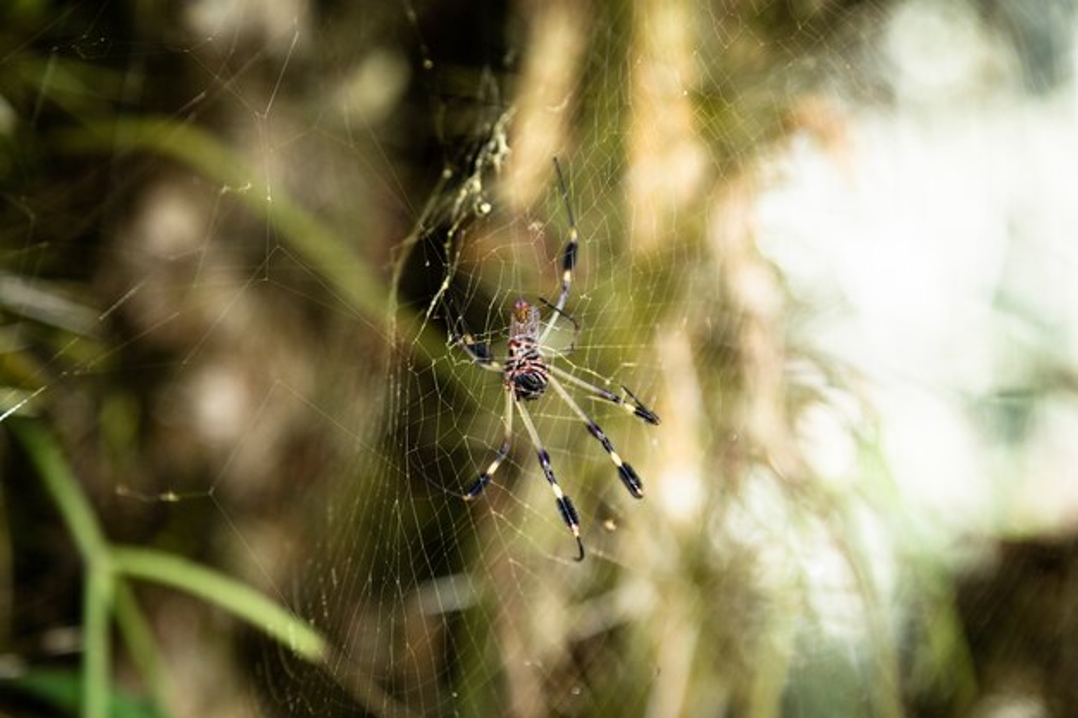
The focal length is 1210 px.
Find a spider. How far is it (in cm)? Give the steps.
Pixel: (541, 377)
Endpoints: (555, 157), (579, 560)
Size in the image = sqrt((579 - 555)**2 + (560 - 157)**2) = 404 px
True size ~ 9.8 cm
Depth = focal length * true size / size in the image = 1210 * 9.8 / 404 = 29.4 cm
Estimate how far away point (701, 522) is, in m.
0.297
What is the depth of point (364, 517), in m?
0.285
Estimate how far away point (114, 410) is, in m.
0.297
